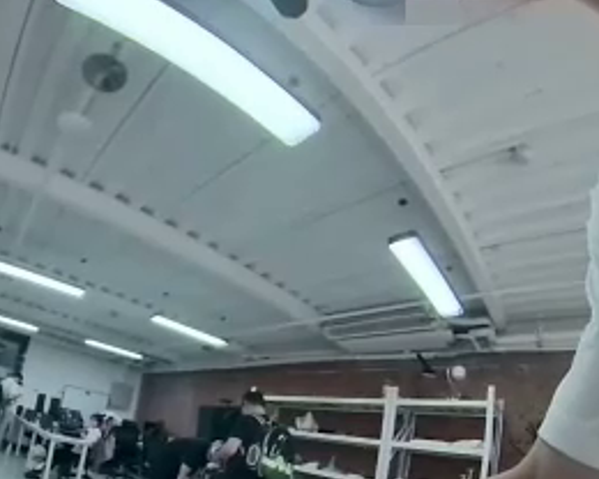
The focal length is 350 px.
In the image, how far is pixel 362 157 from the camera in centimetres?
254.3

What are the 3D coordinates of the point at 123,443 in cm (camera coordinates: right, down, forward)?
(-242.9, 292.0, 404.0)

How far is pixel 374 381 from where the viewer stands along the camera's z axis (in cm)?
443.1

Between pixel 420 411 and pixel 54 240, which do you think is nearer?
pixel 54 240

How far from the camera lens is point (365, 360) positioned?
4658 millimetres

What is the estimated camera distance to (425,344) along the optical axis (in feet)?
14.108

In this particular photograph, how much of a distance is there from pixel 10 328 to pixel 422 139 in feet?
18.501

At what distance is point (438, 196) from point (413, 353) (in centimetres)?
261.8

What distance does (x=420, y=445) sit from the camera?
3437 millimetres

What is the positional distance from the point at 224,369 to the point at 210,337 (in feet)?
2.998

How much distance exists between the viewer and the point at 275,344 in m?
5.028

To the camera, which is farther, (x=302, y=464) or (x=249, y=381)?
(x=249, y=381)

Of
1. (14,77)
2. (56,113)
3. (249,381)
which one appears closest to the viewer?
(14,77)

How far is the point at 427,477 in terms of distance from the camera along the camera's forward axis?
3462mm

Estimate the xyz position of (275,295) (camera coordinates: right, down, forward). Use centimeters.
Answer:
(-25.7, 62.7, 410.1)

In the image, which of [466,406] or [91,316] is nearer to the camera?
[466,406]

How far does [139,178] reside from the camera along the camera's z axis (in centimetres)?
267.1

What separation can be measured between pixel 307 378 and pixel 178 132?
3.709m

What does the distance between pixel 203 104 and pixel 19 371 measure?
16.035ft

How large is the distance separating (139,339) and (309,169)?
3.676 m

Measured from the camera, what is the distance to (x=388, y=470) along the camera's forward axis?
132.16 inches

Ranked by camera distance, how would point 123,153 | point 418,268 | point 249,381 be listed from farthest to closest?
point 249,381, point 418,268, point 123,153

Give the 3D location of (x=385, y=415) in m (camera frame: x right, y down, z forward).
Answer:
(1.035, 1.769, 3.635)
